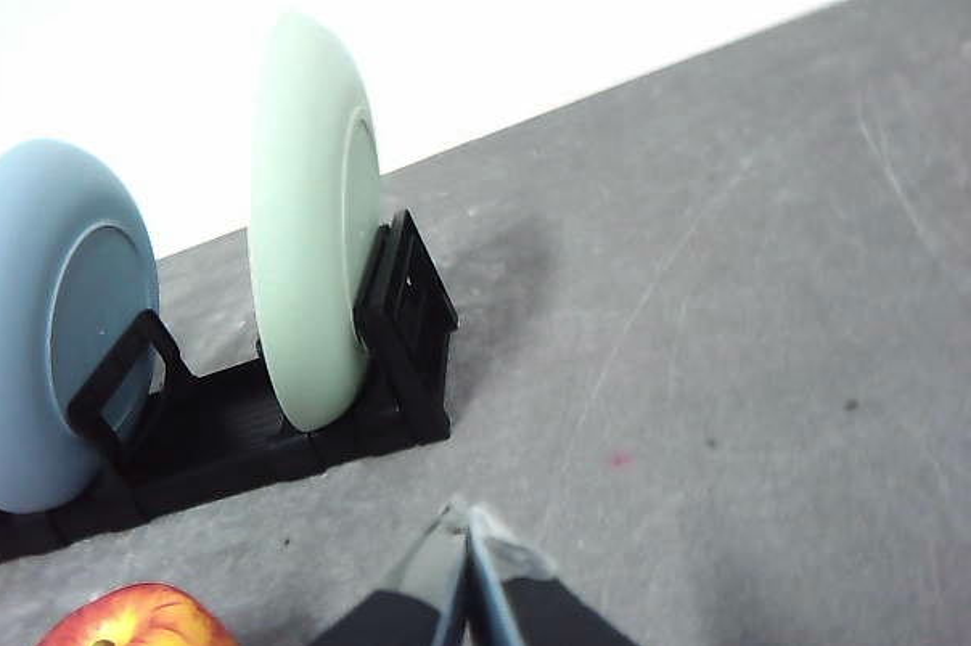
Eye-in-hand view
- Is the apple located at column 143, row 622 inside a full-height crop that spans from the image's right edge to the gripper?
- no
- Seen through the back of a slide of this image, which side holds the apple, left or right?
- right
